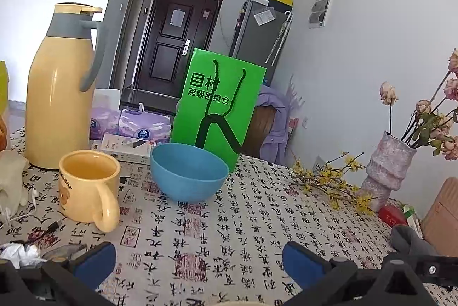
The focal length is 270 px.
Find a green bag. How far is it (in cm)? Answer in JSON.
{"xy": [221, 89], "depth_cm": 55.8}
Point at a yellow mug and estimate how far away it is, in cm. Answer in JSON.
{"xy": [93, 202], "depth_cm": 33.4}
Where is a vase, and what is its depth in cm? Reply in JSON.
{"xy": [390, 161], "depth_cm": 61.6}
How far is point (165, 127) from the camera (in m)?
0.63
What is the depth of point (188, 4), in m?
3.89
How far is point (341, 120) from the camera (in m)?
1.50
